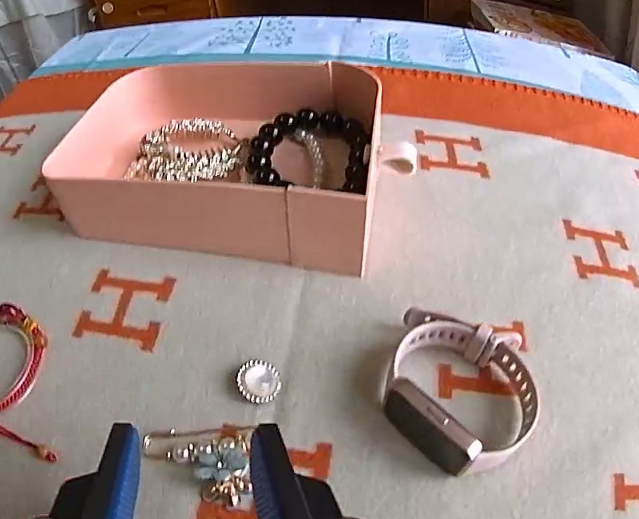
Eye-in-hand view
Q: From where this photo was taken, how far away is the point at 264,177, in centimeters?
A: around 26.2cm
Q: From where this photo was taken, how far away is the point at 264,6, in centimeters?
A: around 117.3cm
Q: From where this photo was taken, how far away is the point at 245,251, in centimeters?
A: around 24.4cm
